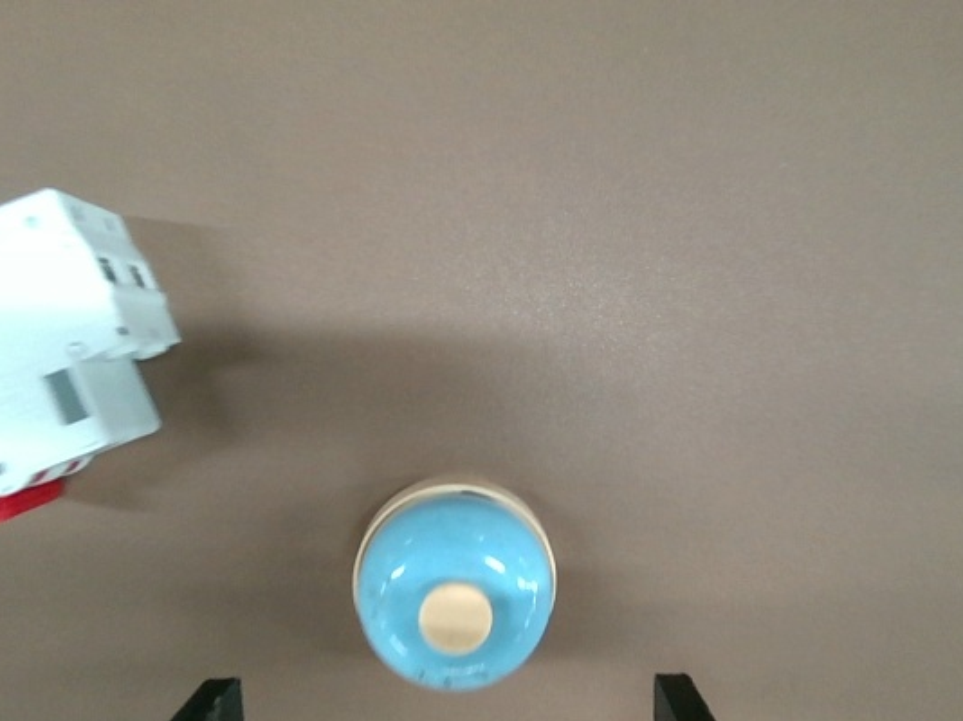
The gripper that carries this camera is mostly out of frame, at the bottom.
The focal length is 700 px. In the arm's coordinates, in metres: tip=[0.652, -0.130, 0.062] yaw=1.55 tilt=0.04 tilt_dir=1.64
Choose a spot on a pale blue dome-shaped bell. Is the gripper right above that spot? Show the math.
Pale blue dome-shaped bell: at (457, 559)
Where the gripper would land: (449, 644)
Error right in the picture ≈ 0.003 m
Error up in the picture ≈ 0.022 m
Picture right, in the arm's axes = (cos(yaw), sin(yaw)) = (cos(1.55), sin(1.55)) = (0.021, 1.000)
Picture up, in the arm's axes = (-sin(yaw), cos(yaw)) = (-1.000, 0.021)
Move = error right · picture right + error up · picture up = 0.003 · (0.021, 1.000) + 0.022 · (-1.000, 0.021) = (-0.022, 0.003) m
Goal = tip + move = (0.652, -0.130) + (-0.022, 0.003) = (0.630, -0.127) m
Distance to move = √((-0.022)² + 0.003²) = 0.022 m
Lined up (within 0.02 m)? 0.022 ≥ 0.02, so no
